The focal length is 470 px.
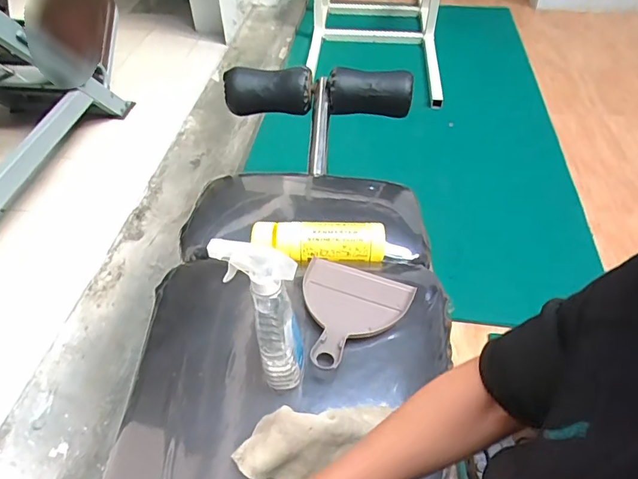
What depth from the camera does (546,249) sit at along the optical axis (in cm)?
178.2

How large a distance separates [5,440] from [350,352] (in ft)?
3.394

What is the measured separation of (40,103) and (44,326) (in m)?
1.205

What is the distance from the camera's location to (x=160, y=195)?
1783mm

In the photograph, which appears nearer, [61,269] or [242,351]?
[242,351]

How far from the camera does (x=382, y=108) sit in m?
1.284

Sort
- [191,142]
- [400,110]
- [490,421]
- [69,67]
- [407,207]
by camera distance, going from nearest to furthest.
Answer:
[490,421] → [407,207] → [400,110] → [191,142] → [69,67]

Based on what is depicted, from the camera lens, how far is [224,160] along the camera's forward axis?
2.008 meters

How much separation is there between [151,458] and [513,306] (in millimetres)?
1534

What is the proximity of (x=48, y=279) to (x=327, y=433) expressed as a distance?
205.0 centimetres

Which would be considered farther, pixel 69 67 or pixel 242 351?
pixel 69 67

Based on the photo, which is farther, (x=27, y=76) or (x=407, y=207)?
(x=27, y=76)

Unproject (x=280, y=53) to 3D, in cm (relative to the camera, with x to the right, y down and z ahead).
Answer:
(-22.3, -107.5, 272.8)

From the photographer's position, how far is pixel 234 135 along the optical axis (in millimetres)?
2056

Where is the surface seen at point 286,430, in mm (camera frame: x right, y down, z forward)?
(-35, 208, 512)

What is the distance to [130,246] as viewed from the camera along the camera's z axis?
160.6cm

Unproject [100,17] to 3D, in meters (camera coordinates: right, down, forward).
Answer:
(-1.130, -1.149, 2.435)

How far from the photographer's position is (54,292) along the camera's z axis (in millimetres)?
2133

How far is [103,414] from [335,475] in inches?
40.65

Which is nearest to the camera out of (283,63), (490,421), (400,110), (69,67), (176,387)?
(490,421)

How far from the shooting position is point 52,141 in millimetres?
2215

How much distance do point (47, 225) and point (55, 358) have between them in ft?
3.681

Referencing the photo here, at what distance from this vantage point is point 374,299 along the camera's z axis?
700 millimetres
